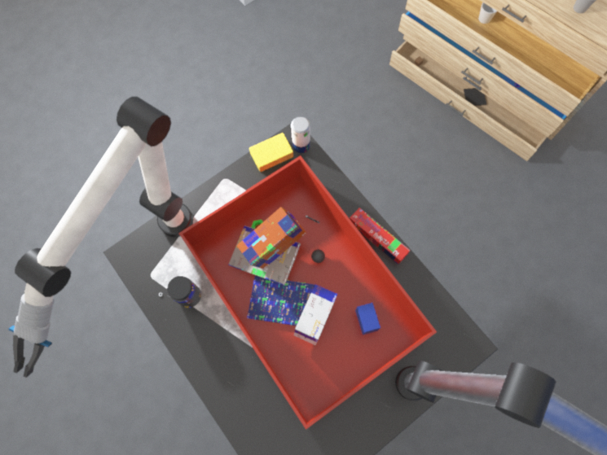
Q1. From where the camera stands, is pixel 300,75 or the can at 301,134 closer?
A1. The can at 301,134

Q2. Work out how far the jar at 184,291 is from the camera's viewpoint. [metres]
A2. About 1.31 m

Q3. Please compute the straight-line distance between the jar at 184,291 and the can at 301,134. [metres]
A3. About 0.55 m

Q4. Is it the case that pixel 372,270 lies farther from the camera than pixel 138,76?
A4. No

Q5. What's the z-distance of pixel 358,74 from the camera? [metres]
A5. About 2.63 m

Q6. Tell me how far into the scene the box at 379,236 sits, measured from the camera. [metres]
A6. About 1.43 m

